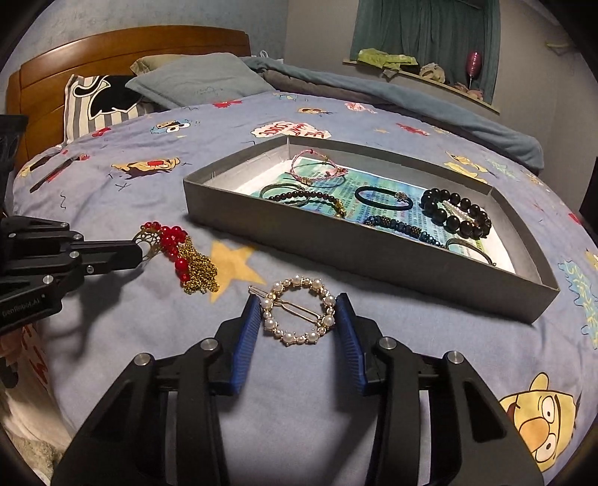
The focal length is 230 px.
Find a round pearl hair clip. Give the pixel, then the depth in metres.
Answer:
(297, 310), 0.120 metres

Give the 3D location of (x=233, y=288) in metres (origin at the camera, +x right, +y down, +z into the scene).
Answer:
(-0.037, 0.026, 0.133)

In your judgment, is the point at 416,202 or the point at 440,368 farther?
the point at 416,202

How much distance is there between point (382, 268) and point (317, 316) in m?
0.04

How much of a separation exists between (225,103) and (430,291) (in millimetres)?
820

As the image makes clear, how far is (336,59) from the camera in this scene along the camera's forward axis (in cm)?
171.8

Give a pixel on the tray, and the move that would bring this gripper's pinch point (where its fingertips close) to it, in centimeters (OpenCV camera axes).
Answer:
(373, 254), offset (4.1, -3.1, -0.8)

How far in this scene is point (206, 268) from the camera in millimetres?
140

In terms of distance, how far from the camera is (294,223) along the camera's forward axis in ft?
0.43

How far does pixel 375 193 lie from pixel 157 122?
0.62 meters

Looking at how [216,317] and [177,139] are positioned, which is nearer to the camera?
[216,317]

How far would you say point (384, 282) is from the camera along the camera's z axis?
0.13 m

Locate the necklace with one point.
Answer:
(179, 257)

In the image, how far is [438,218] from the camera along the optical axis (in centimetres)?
18.9

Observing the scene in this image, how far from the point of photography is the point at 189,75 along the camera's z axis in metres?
0.69

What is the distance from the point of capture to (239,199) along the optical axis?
0.452 feet

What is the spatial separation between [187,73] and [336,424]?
112.3cm

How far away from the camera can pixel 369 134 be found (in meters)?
0.47

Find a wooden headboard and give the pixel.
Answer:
[123, 48]

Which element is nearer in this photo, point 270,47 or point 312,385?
point 312,385

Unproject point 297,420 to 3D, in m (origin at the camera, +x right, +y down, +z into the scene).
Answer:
(0.001, 0.079, 0.082)
